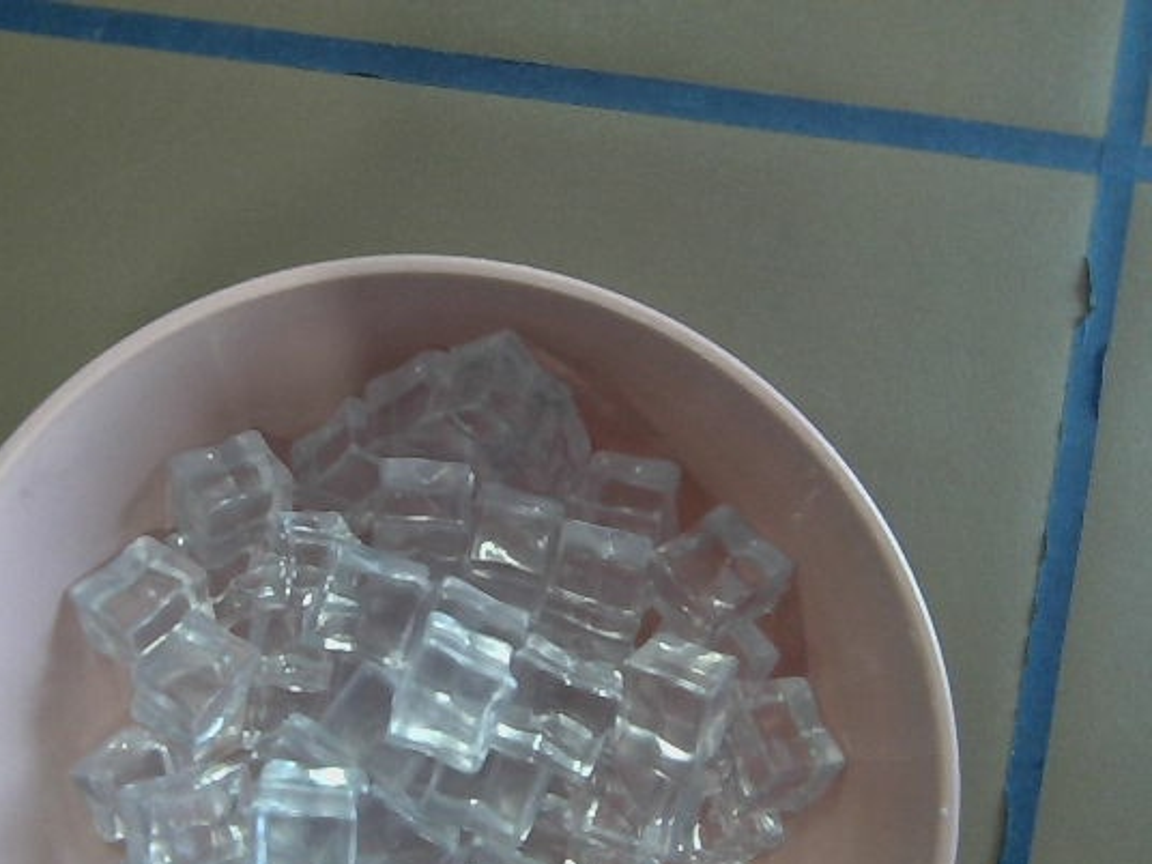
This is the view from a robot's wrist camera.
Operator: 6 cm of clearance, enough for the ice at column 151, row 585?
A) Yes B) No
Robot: A) Yes
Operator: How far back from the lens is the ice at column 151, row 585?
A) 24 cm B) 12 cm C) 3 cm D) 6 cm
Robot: A) 24 cm
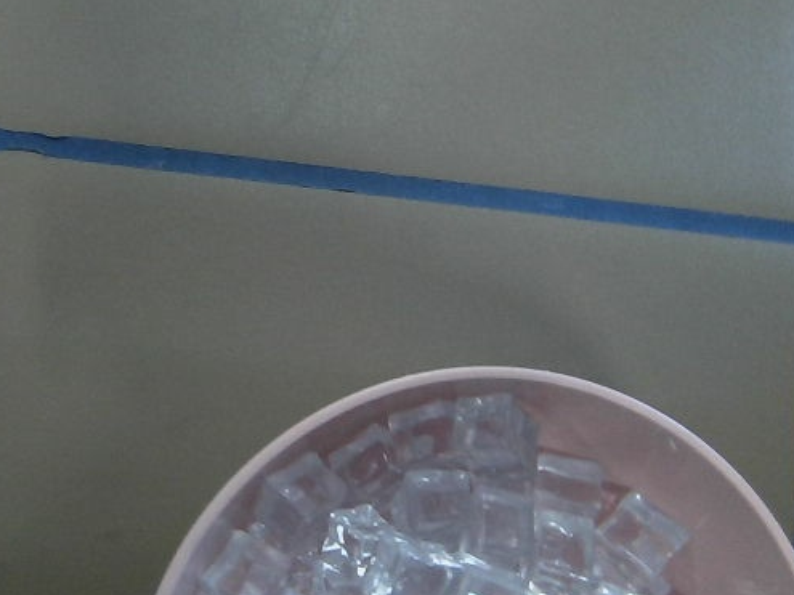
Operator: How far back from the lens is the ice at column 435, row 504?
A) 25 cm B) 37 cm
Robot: A) 25 cm
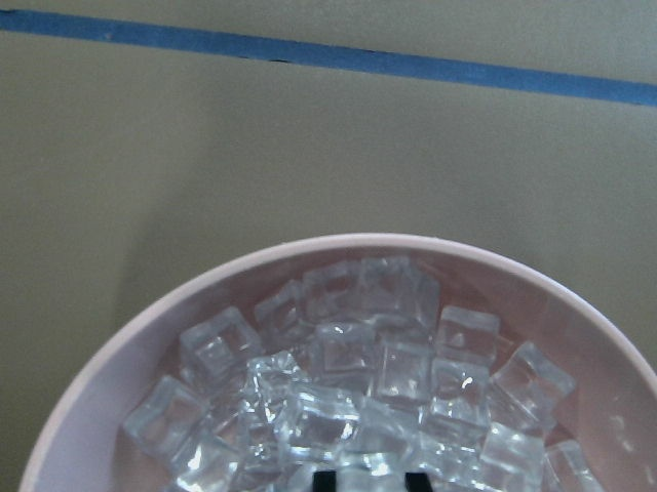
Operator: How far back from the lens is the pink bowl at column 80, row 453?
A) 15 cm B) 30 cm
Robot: A) 15 cm
